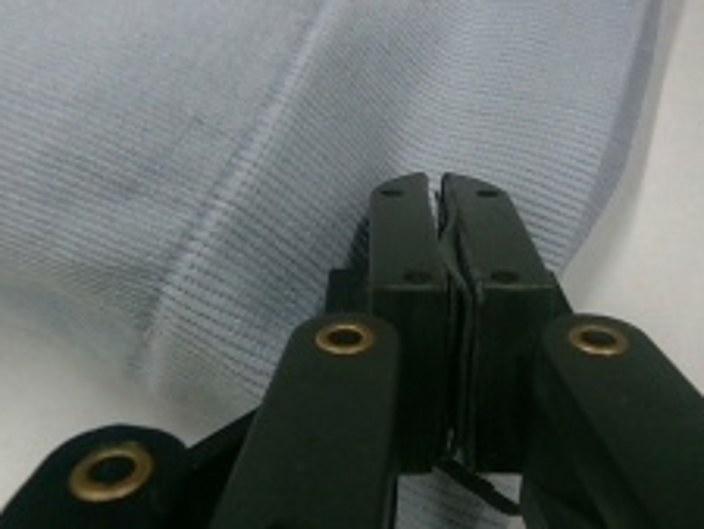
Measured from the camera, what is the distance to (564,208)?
0.10m

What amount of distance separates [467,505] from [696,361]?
48mm

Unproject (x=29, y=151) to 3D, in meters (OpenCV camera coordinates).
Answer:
(-0.040, -0.014, 0.087)

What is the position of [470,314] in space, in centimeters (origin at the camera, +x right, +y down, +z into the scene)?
(1.4, 0.6, 8.0)

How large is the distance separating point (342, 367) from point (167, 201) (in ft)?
0.11

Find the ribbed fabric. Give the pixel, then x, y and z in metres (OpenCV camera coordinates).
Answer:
[192,86], at (-0.021, -0.024, 0.091)

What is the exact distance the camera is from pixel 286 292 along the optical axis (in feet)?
0.30

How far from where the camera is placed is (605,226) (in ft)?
0.40

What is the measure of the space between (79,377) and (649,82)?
0.12 meters

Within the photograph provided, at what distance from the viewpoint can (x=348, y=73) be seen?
0.337ft

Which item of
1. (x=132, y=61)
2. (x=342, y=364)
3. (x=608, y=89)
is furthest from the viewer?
(x=608, y=89)

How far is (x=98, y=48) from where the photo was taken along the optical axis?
90 mm

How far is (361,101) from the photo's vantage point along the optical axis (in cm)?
10.3

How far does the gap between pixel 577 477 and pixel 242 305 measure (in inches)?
1.77

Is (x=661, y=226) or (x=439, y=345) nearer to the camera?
(x=439, y=345)

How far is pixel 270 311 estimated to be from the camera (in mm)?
90

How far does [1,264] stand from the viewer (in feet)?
0.32

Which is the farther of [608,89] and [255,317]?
[608,89]
